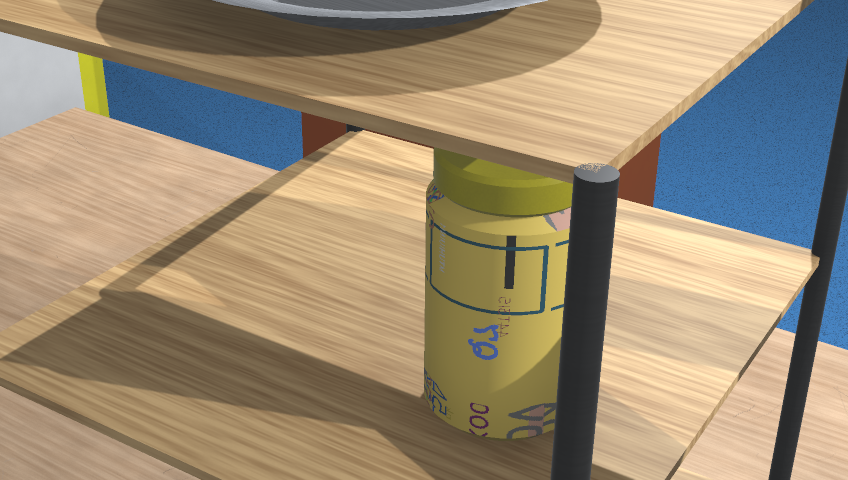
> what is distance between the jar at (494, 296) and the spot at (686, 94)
4.6 inches.
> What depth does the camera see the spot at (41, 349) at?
21.2 inches.
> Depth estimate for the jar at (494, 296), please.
17.5 inches.
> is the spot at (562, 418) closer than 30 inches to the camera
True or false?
True.
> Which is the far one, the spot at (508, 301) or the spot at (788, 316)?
The spot at (788, 316).
